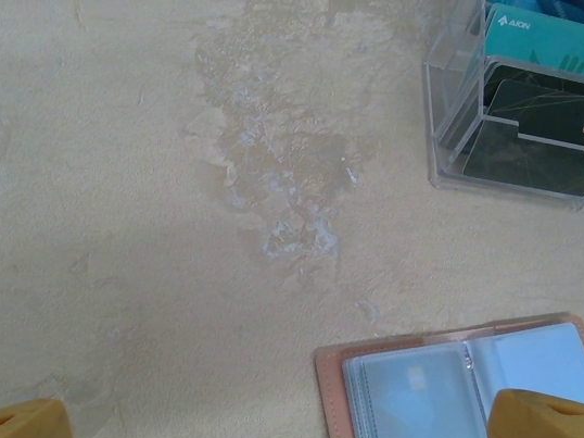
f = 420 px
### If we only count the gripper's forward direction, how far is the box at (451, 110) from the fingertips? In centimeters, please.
19.8

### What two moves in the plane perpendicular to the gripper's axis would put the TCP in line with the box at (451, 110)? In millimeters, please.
106 to the right, then 41 up

